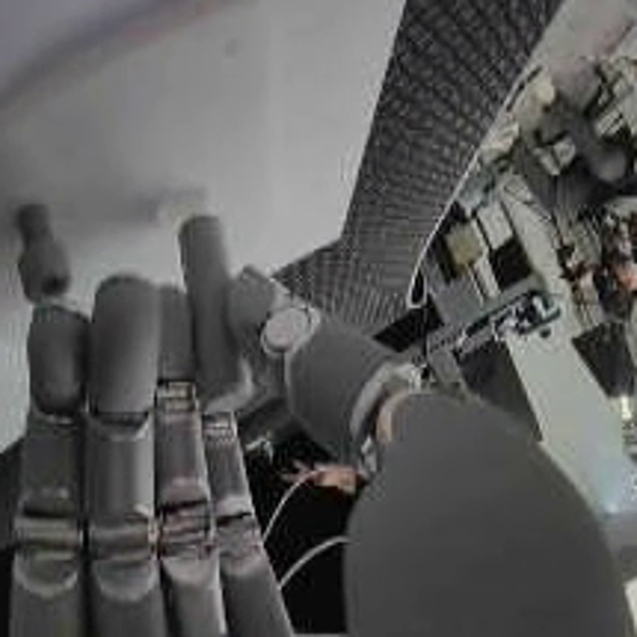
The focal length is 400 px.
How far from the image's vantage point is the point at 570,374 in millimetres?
2751

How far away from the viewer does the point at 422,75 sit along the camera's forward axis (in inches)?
6.33

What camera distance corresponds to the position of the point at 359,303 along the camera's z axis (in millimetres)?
428

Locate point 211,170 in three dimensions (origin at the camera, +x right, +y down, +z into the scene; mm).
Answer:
(-36, -42, 134)

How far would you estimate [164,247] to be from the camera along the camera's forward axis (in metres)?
0.151

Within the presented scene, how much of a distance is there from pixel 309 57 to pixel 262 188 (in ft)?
0.173

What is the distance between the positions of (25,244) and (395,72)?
138mm

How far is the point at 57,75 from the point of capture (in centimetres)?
7.4

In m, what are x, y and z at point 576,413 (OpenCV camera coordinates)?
(2.018, 0.494, 2.714)

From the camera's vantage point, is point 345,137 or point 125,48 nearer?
point 125,48

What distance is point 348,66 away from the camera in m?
0.129

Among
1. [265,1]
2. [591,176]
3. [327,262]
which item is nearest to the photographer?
[265,1]

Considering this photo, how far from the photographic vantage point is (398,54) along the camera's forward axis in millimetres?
144

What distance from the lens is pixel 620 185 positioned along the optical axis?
1.910 metres

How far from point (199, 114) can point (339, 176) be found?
88 mm

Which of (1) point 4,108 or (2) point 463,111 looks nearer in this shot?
(1) point 4,108

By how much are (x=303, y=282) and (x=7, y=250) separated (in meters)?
0.202

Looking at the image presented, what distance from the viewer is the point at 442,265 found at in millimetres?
1326

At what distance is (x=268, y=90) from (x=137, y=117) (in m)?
0.040

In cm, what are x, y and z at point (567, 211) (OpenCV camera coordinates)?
(130.8, -51.2, 191.3)

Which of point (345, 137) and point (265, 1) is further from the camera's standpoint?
point (345, 137)

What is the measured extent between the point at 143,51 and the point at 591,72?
2.579 meters

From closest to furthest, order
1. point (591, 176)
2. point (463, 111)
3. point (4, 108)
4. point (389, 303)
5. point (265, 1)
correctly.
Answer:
point (4, 108), point (265, 1), point (463, 111), point (389, 303), point (591, 176)
